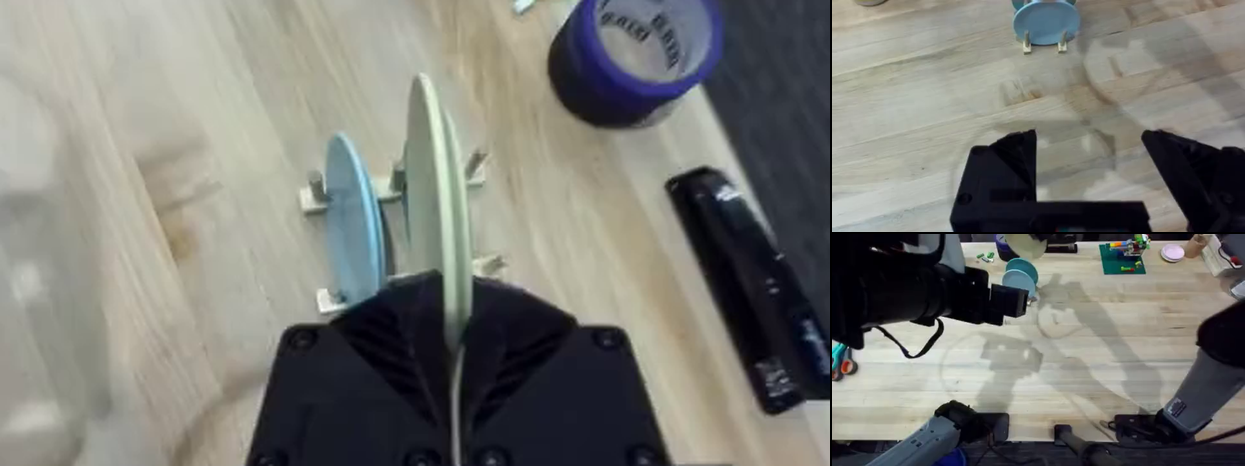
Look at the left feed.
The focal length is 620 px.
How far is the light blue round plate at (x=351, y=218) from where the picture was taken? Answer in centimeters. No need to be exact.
Close to 35 cm.
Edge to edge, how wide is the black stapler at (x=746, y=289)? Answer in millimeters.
My estimate is 57 mm.
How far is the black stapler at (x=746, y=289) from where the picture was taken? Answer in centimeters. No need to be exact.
Its depth is about 43 cm.
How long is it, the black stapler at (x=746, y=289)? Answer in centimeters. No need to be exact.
Roughly 17 cm at its longest.
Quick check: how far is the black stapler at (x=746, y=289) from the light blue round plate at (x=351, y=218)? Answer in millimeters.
276 mm
